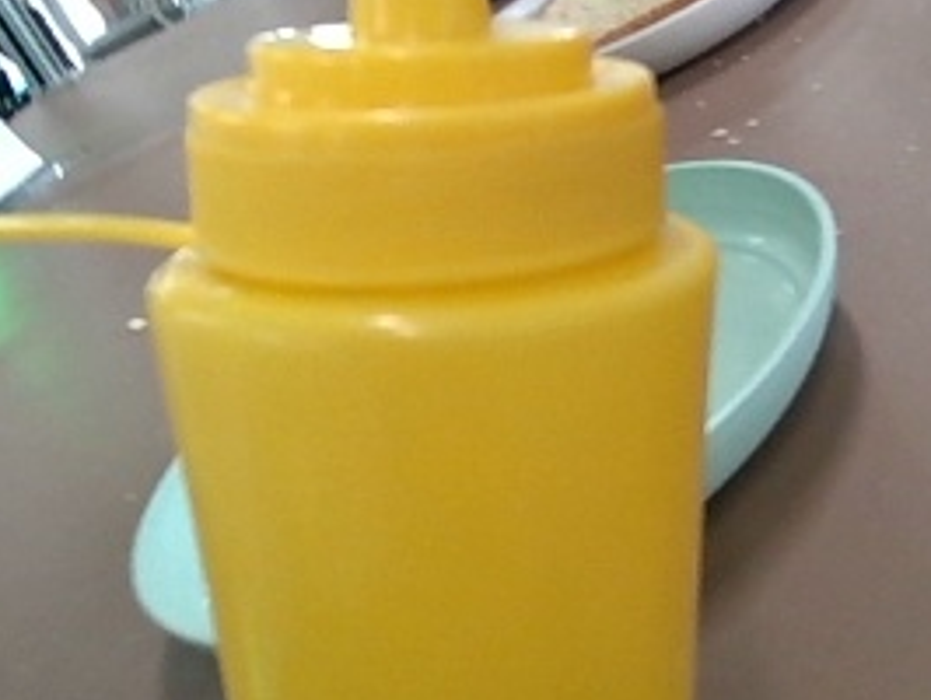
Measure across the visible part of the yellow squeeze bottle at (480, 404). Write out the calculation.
Actual size ≈ 4.1 cm
Opposite edges: (173, 404), (701, 404)
Size in pixels = 701 − 173 = 528 px
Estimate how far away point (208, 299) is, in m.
0.099
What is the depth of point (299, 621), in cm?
10.3
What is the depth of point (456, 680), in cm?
10.2
